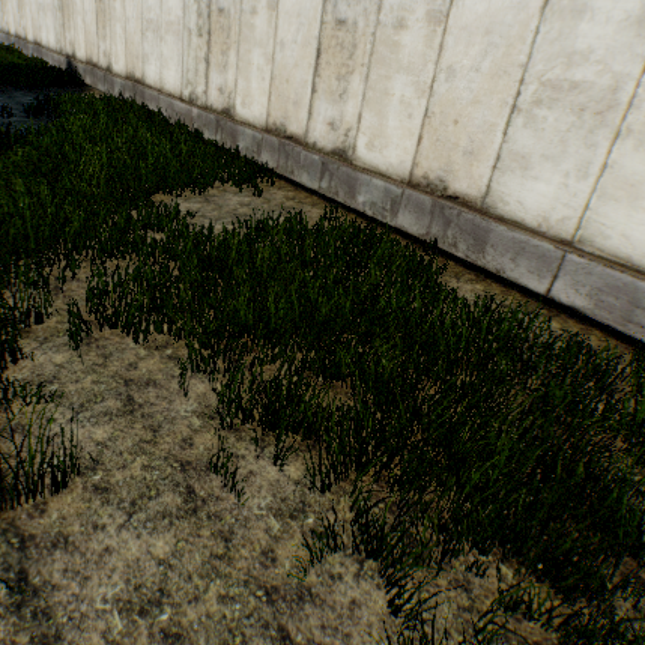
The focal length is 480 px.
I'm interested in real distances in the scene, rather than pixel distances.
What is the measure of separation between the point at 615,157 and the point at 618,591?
416 centimetres

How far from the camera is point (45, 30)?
18135mm

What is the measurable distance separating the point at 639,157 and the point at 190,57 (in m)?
9.67

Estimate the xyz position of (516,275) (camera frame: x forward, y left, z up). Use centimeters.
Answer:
(645, -246, 63)

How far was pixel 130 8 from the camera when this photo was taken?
40.3 ft

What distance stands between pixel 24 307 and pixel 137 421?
6.62ft

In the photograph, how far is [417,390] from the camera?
4.10m

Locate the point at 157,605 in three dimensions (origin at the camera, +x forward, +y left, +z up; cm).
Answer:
(262, 88, -146)

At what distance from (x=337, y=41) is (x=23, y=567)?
7863 mm

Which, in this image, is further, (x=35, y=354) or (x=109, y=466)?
(x=35, y=354)

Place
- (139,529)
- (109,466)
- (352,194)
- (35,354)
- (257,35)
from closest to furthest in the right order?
(139,529)
(109,466)
(35,354)
(352,194)
(257,35)

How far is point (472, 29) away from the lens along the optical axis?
591 centimetres

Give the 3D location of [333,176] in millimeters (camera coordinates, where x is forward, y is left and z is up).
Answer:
(8304, -166, 2588)

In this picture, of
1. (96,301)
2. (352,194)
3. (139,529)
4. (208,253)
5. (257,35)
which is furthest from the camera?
(257,35)

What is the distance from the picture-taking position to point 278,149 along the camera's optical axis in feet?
30.1

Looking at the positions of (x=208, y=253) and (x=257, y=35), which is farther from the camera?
(x=257, y=35)

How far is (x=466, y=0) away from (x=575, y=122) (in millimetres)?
2100

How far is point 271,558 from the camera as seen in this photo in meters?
2.96

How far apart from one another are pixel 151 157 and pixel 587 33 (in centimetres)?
650

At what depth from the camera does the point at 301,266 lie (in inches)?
226

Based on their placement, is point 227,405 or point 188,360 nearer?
point 227,405

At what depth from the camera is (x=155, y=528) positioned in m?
2.96

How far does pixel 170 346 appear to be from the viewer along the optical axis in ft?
14.5
